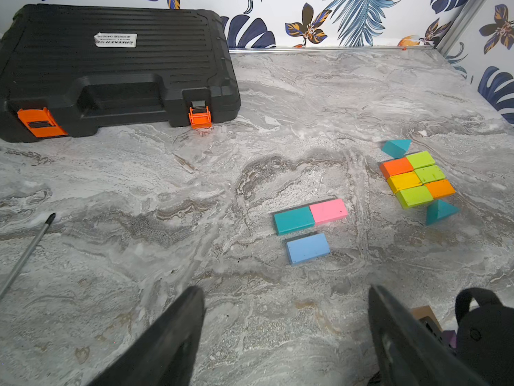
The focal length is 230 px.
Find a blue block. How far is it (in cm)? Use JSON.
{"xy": [309, 247], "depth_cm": 33.9}
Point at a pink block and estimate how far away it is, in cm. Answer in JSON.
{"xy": [327, 211], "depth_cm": 37.7}
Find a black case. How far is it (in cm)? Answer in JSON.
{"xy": [97, 86], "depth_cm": 36.8}
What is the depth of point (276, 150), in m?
0.44
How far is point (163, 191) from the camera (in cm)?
36.4
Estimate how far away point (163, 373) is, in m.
0.07
